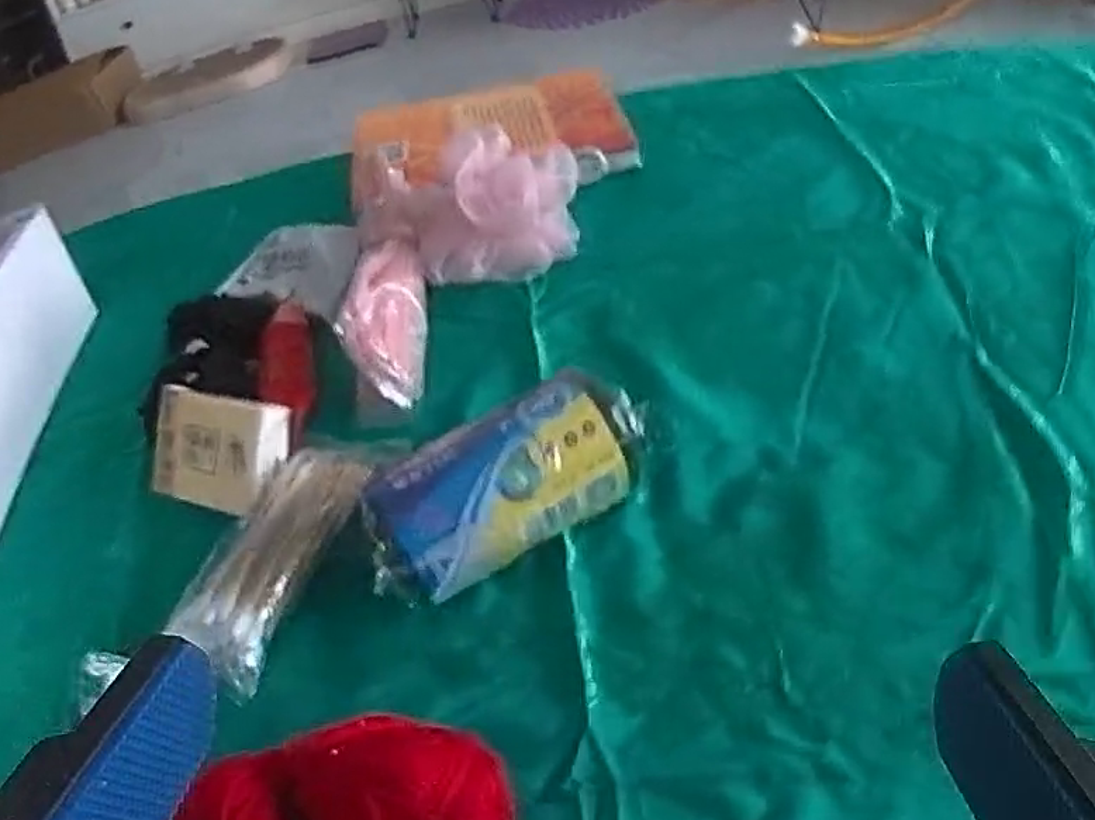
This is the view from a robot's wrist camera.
Q1. Suppose a fan blew on the beige box at 221,447 from the side that faces away from the centre of the picture. Which way would it get pushed, left or right?
A1. right

Q2. If you guide a person facing the camera toward the beige box at 221,447 by clock directions, with 12 straight ahead, is it closer to 3 o'clock or 9 o'clock?
A2. 3 o'clock

Q3. Which image direction, left or right, takes a centred tool toward the green cloth at 1002,380?
A3. right

